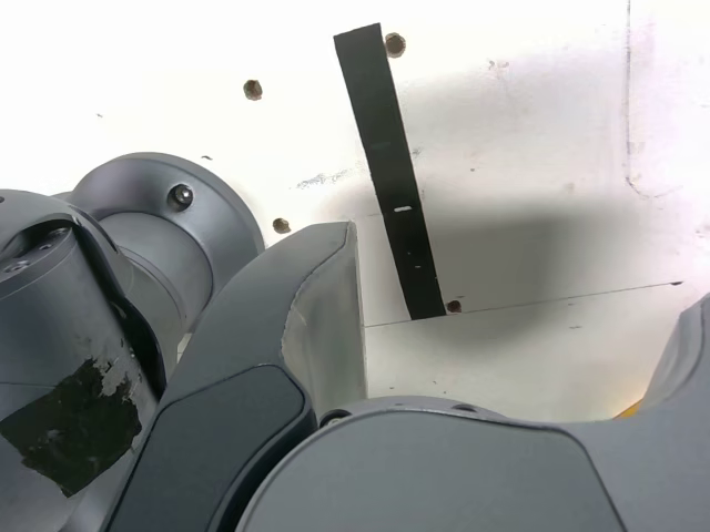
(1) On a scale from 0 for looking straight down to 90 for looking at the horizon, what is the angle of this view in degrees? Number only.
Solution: 32
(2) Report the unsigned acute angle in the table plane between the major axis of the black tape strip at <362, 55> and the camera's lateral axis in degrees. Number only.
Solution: 74
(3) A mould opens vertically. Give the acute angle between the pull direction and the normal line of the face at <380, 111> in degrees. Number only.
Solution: 0
